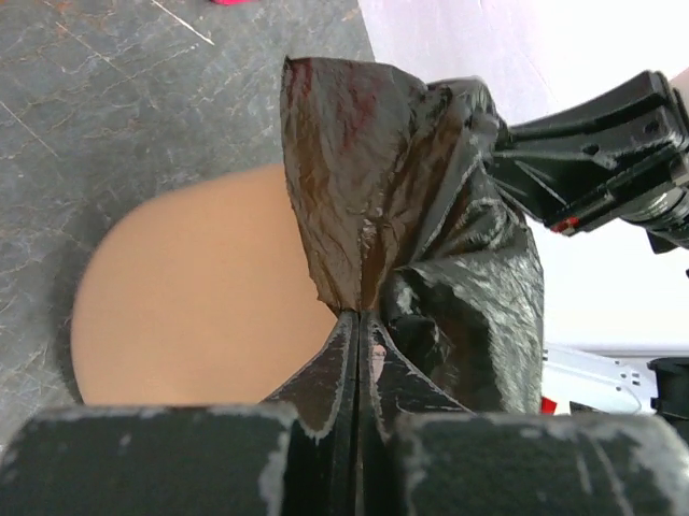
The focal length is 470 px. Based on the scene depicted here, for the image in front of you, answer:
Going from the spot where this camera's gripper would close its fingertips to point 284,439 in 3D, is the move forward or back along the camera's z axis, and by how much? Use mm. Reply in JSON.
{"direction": "back", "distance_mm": 116}

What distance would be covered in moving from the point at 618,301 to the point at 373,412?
84.2 cm

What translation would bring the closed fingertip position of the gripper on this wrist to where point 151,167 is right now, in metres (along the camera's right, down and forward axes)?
(-0.154, -0.090, 0.218)

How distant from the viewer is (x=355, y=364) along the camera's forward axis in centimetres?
9.7

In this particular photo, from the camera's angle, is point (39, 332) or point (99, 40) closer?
point (39, 332)

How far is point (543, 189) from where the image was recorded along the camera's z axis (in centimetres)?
30.7

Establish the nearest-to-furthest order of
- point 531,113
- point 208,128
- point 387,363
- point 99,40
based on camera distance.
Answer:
point 387,363
point 99,40
point 208,128
point 531,113

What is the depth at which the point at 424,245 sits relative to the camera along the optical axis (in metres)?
0.161

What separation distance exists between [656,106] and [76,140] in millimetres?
369

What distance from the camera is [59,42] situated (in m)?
0.316

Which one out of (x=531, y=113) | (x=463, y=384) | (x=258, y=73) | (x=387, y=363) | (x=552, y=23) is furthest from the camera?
(x=531, y=113)

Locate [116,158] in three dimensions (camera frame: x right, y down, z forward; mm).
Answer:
(-165, -72, 344)

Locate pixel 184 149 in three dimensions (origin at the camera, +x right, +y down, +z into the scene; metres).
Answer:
(-0.133, -0.091, 0.395)

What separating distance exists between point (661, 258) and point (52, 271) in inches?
31.34

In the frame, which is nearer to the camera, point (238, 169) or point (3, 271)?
point (3, 271)

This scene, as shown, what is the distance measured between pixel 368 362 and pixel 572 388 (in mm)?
507

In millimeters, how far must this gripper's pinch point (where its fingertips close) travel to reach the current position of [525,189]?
212

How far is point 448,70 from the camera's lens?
0.711 meters

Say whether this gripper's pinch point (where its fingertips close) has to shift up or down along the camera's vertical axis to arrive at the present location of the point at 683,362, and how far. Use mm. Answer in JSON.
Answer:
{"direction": "down", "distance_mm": 102}

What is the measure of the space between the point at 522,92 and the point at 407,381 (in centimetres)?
70.2

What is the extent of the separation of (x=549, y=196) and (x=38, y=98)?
1.111 ft

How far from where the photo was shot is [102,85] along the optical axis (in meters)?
0.339

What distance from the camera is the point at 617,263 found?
741mm

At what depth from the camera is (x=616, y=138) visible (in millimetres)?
269

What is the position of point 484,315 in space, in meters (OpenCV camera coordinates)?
(0.047, 0.019, 0.152)

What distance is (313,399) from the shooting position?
78 mm

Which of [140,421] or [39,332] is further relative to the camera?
[39,332]
